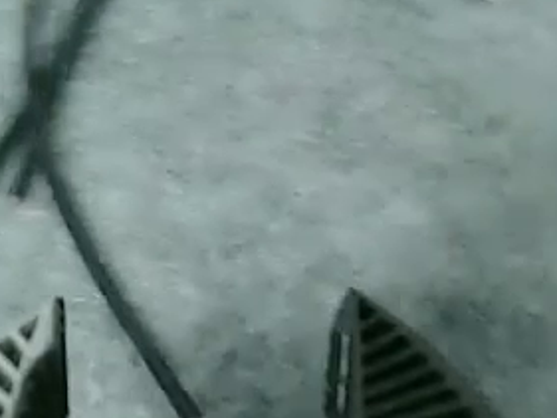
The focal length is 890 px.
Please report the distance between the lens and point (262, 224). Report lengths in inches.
7.9 in
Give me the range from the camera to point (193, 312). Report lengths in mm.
192 mm
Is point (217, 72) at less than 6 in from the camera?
no
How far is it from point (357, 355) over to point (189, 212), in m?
0.094 m
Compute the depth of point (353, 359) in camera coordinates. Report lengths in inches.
4.5 in
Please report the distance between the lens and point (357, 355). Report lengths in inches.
4.5 in
